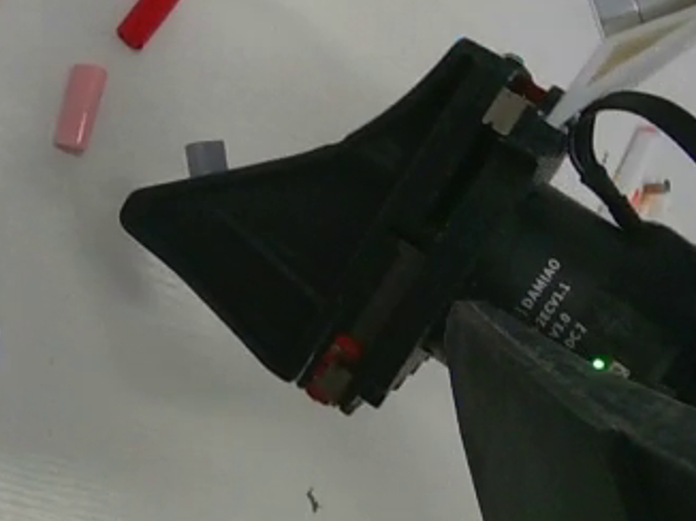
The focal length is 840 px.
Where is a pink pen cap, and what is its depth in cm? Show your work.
Position in the image: (86, 80)
Edge pixels: (68, 152), (90, 65)
Size in pixels = sqrt((90 - 68)**2 + (152 - 65)**2) = 90 px
Actual size ~ 3.2 cm
Depth = focal length * actual size / size in pixels = 840 * 3.2 / 90 = 29.9 cm
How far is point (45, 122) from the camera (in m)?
0.296
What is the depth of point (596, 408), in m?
0.093
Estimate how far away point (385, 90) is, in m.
0.386
